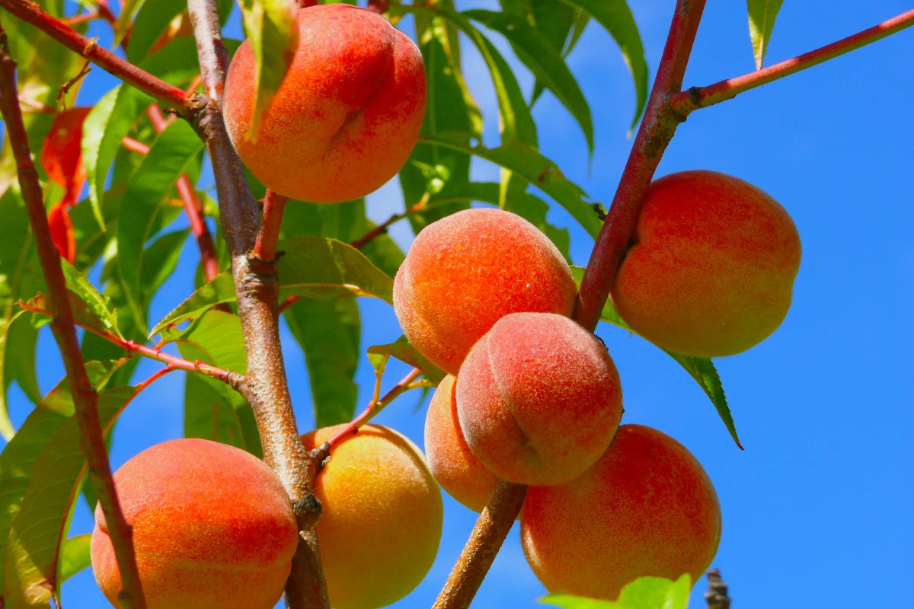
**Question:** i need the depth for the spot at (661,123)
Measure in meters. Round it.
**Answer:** 0.42

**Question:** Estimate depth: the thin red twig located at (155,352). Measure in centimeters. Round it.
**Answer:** 55

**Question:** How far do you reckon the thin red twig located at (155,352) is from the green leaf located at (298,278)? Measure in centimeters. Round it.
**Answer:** 6

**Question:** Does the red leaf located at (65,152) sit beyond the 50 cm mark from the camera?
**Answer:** Yes.

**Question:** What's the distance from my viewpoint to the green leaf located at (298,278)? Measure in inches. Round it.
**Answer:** 22

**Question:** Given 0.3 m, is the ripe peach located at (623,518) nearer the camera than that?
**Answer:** No.

